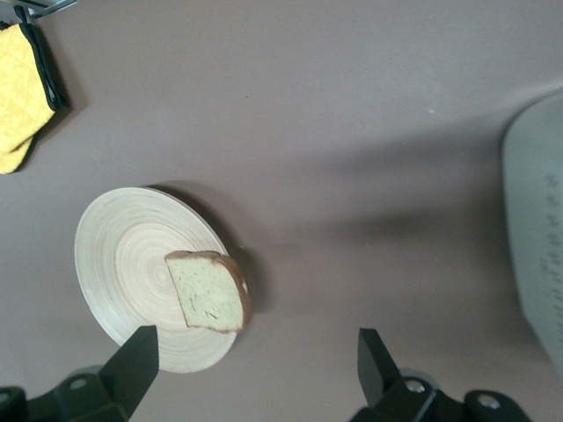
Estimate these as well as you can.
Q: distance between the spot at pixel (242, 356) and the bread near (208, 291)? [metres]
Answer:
around 0.152 m
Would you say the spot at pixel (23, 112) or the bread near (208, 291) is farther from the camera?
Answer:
the spot at pixel (23, 112)
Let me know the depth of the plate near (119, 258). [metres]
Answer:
around 0.555 m
